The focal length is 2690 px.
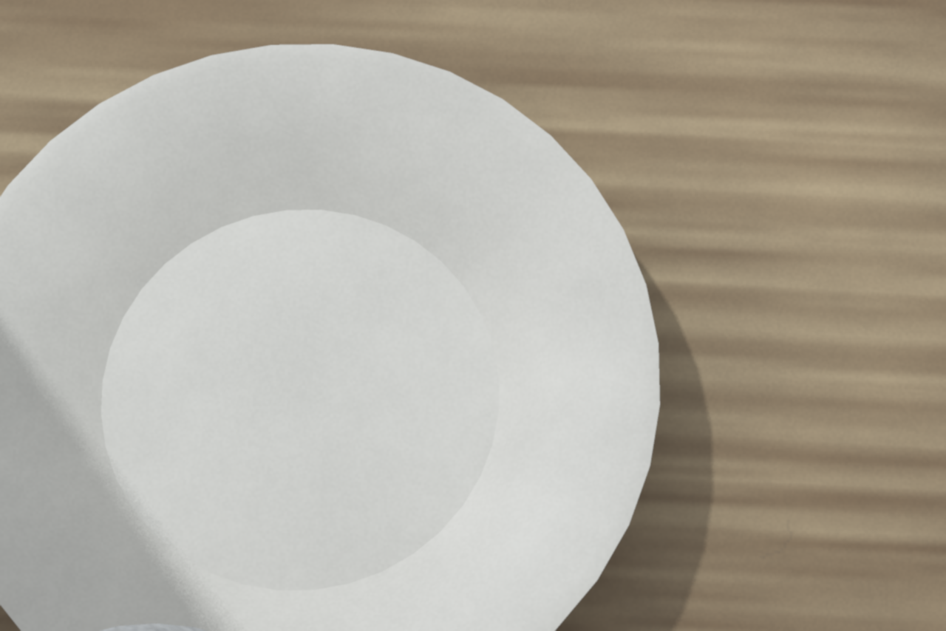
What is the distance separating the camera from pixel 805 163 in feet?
1.816

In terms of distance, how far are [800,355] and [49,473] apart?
0.494ft

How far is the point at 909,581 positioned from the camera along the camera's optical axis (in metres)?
0.525

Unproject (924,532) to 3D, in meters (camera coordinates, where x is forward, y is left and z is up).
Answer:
(0.528, -0.089, -0.042)

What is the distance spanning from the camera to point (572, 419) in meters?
0.525

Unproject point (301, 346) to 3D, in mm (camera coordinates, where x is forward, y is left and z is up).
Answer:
(540, 34, -6)

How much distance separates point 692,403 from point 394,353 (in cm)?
6.0

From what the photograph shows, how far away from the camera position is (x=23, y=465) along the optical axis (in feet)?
1.723

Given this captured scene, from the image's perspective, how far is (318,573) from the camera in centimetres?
52.4

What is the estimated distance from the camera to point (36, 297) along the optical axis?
1.760 ft

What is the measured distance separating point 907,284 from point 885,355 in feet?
0.052

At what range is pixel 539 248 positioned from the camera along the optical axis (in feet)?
1.761

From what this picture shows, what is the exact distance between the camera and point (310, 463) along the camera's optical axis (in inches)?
20.93

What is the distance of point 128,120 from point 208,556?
0.297 feet

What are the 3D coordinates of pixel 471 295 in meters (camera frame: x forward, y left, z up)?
(0.542, 0.000, 0.004)

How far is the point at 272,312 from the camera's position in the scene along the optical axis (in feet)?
1.779

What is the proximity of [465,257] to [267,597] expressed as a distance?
79 millimetres

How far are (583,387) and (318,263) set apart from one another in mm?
61
